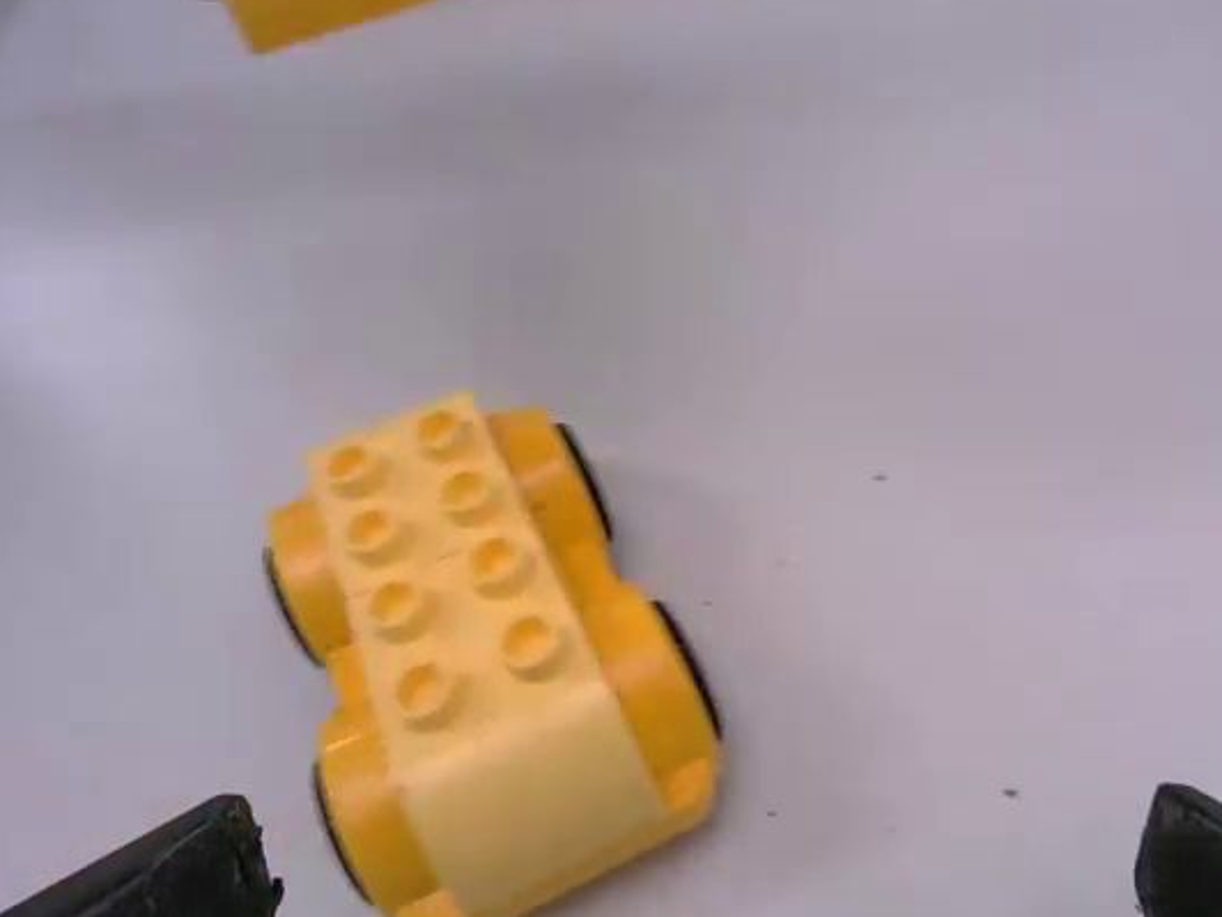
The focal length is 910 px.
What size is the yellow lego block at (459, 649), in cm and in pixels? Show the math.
Physical size: about 8.6 cm
Edges: (349, 435), (579, 880)
Apparent size = sqrt((579 - 349)^2 + (880 - 435)^2) = 501 px
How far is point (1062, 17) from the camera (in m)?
0.313
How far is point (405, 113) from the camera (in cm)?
31.8
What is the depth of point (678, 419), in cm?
21.3
